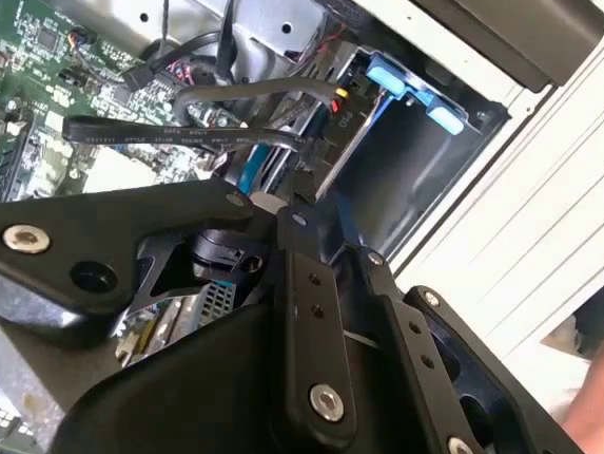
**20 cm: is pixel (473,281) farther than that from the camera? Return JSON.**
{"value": true}

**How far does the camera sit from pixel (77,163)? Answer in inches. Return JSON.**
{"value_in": 12.7}

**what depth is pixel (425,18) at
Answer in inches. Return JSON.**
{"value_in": 5.9}

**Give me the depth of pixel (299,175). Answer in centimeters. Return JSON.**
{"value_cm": 14.3}

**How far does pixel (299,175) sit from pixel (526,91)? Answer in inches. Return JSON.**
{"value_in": 3.9}

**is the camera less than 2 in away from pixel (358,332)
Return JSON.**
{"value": false}

